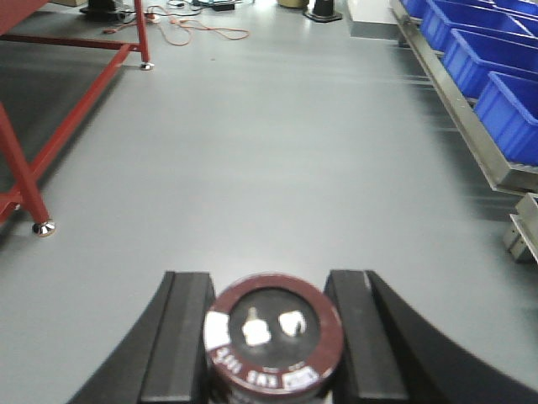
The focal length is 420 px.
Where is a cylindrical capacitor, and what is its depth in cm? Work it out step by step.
Pixel: (273, 336)
Opposite edges: (204, 338), (342, 338)
Apparent size = 342 − 204 = 138 px
Real size ≈ 3.2 cm
Distance = focal length × real size ÷ apparent size = 420 × 3.2 ÷ 138 = 9.7 cm
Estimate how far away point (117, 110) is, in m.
2.22
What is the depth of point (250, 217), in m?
1.63
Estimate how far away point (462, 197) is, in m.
1.82
